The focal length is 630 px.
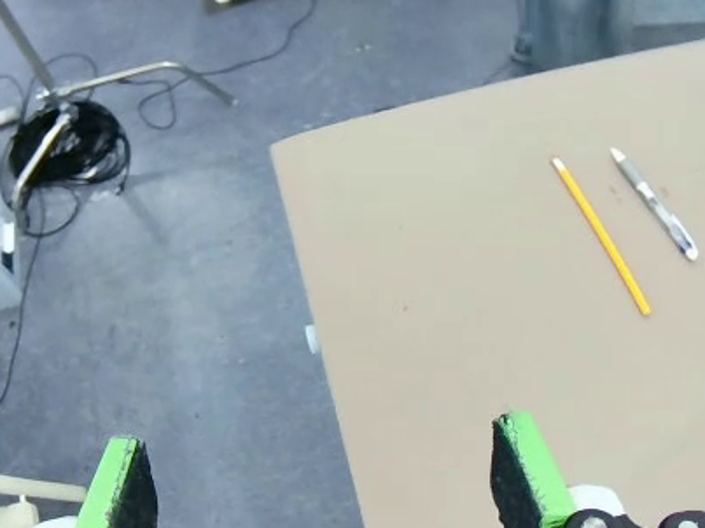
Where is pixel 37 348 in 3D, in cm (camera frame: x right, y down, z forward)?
(-86.1, 23.5, 158.2)

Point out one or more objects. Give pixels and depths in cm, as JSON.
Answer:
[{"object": "pen", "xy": [656, 205], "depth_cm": 57.8}, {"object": "pencil", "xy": [600, 235], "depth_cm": 57.5}]

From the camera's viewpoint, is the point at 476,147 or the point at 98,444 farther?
the point at 98,444

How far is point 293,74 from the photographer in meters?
1.951

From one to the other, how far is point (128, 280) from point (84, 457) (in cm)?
49.6

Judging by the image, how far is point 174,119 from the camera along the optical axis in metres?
1.919

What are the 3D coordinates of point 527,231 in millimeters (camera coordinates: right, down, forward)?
(167, -31, 587)

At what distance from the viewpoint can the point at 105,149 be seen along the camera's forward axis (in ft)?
6.107

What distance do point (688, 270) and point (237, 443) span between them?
3.695 ft

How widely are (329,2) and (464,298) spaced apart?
5.969 feet

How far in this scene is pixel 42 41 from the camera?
223.3 cm

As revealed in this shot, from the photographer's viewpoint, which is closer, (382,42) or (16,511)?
(16,511)

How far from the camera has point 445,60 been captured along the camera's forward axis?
1.924 meters

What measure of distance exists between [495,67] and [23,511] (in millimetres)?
1789

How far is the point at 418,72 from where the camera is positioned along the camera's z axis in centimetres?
190.6

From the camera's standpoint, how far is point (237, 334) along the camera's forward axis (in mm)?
1549

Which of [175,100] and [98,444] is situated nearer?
[98,444]

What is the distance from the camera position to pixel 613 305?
54.4cm
